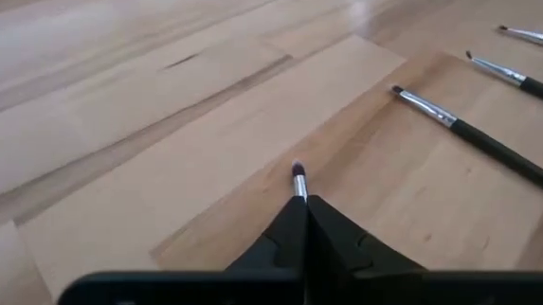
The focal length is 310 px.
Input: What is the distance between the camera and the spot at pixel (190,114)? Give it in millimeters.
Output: 147 millimeters
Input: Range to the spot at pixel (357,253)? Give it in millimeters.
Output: 65 millimeters
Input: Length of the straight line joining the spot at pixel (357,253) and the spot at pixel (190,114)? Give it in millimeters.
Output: 108 millimeters
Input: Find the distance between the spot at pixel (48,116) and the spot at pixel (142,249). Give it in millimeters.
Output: 87 millimeters
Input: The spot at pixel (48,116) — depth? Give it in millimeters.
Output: 144 millimeters
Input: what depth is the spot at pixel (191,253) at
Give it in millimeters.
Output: 103 millimeters
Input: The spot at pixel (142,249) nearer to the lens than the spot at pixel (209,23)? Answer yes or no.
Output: yes
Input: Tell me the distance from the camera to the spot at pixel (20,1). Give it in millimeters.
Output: 219 millimeters
